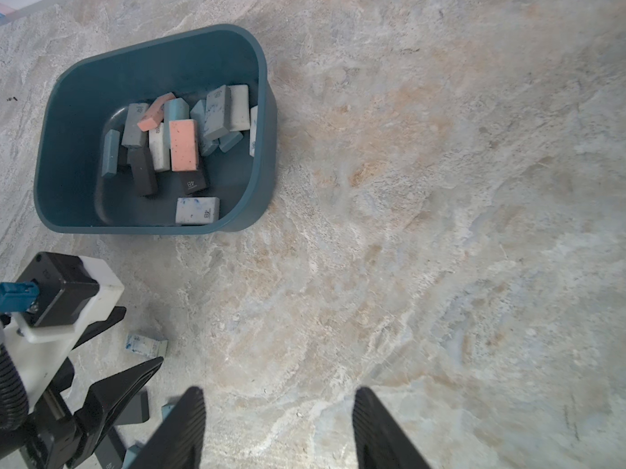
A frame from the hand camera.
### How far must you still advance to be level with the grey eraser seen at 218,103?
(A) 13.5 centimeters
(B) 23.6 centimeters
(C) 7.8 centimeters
B

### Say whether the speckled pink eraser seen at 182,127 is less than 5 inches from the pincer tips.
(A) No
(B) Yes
A

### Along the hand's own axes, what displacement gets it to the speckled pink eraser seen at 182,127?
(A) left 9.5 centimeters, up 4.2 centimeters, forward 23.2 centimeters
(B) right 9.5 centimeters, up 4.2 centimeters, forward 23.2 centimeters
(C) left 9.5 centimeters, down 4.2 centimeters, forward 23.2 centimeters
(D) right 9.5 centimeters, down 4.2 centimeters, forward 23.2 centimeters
A

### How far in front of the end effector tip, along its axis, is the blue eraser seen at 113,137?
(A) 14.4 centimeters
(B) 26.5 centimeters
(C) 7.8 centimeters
B

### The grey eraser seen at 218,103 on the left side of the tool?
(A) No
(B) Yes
B

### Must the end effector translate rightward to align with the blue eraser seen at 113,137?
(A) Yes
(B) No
B

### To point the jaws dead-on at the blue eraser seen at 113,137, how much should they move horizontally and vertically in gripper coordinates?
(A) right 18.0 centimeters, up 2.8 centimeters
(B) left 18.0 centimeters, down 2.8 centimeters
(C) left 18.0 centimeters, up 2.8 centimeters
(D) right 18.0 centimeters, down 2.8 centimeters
C

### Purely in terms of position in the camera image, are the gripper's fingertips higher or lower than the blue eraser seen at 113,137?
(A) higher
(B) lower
B

